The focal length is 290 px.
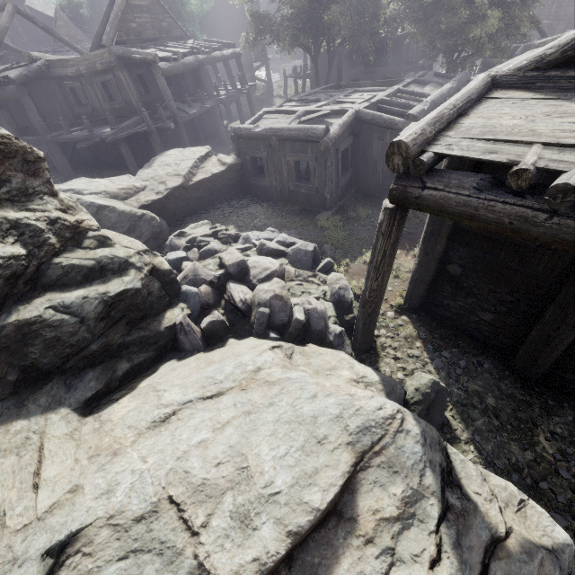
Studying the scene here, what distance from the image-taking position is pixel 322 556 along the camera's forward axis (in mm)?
3127

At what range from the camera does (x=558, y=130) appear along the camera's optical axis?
326cm

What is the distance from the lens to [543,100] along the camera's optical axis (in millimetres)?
3928

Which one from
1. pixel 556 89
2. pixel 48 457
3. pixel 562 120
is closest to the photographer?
pixel 562 120

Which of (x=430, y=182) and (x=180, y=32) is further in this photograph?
(x=180, y=32)

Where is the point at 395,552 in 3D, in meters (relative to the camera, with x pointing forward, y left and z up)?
(3.14, -1.18, -2.90)

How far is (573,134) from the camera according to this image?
3146 millimetres

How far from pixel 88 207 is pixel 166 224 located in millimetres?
2782

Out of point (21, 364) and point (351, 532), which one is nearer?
point (351, 532)

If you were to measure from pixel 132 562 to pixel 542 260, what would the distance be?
7211 millimetres

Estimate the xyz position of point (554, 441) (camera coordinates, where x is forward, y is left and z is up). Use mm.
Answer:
(5059, -4703, -2711)

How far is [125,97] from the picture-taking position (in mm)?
15617

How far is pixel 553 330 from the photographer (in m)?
5.05

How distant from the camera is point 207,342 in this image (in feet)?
20.7

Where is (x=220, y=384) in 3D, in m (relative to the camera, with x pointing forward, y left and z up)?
(4.63, 1.08, -1.56)

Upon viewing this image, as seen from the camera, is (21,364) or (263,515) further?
(21,364)

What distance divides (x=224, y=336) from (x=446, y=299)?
5298mm

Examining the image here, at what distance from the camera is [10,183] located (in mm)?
4680

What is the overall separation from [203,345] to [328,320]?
9.23 feet

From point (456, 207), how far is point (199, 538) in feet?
15.9

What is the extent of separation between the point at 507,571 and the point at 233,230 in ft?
35.5

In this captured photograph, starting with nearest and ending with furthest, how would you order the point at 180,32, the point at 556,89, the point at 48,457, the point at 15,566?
the point at 15,566
the point at 48,457
the point at 556,89
the point at 180,32

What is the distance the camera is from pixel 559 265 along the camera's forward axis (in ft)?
15.9
